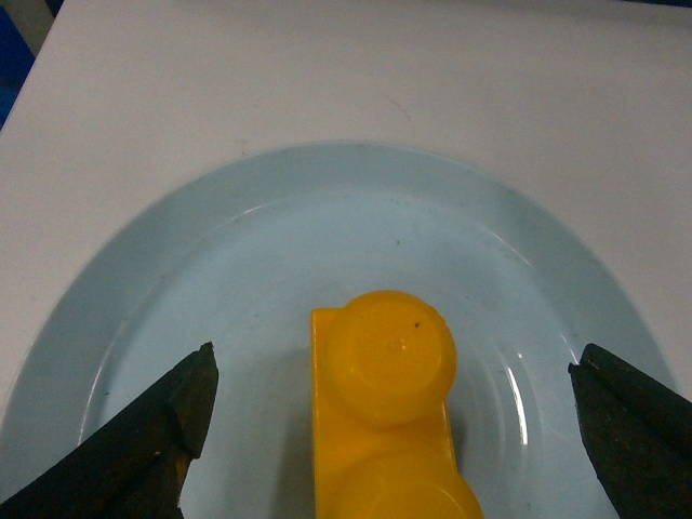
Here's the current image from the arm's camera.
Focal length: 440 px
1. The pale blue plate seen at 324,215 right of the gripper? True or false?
false
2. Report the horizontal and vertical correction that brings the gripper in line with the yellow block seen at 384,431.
left: 0.003 metres; down: 0.002 metres
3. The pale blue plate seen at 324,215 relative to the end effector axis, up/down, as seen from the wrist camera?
up: 0.007 metres
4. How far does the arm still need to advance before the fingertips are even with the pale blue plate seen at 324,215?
0.072 metres
